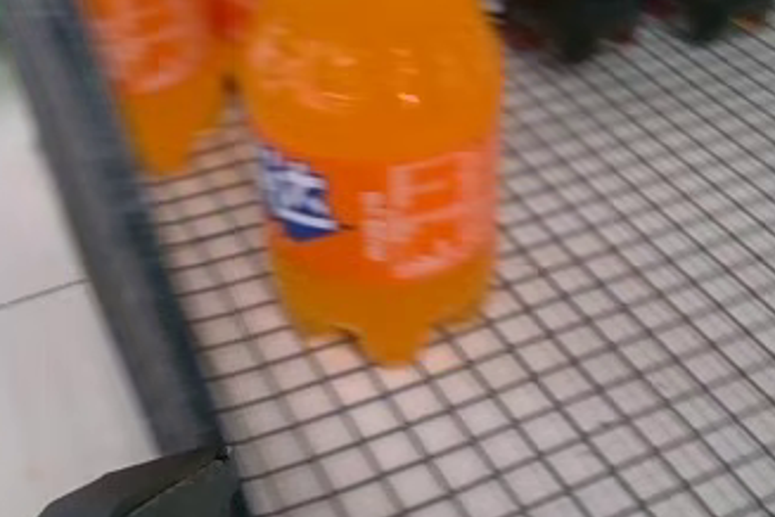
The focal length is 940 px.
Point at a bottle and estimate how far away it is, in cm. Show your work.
Pixel: (370, 77)
Endpoints: (242, 87), (501, 87)
Size in pixels = 501 - 242 = 259 px
Real size ≈ 5.8 cm
Depth = focal length × real size / size in pixels = 940 × 5.8 / 259 = 21.1 cm
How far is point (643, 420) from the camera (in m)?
0.242
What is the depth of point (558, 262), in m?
0.286
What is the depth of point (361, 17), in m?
0.191
